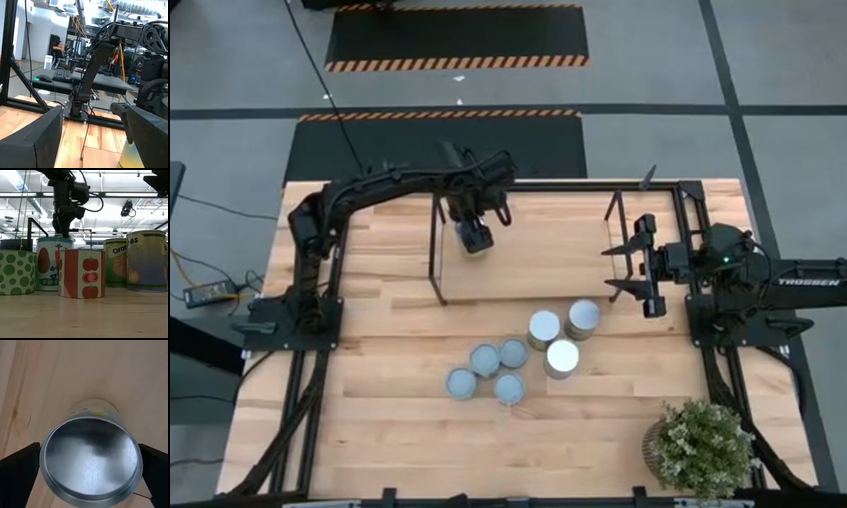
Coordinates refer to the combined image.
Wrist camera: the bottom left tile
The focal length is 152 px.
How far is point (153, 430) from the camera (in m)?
0.201
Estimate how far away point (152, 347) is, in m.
0.176
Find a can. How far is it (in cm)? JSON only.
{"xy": [90, 460], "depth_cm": 10.2}
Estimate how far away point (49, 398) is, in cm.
19.9
